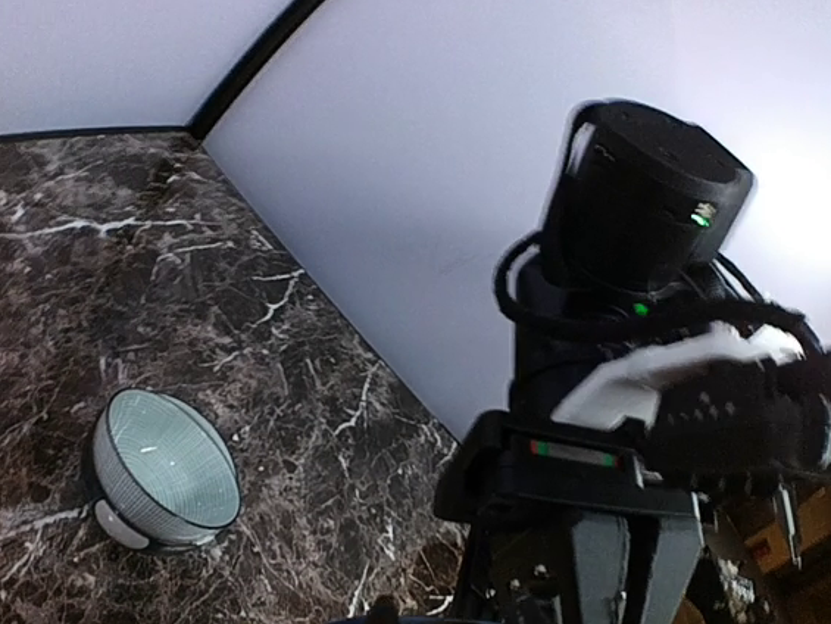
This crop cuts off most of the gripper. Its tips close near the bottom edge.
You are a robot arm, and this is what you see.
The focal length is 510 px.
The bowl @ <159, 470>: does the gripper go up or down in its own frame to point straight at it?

Shift down.

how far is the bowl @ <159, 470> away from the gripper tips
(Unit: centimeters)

I'd put it at 30.8 cm.

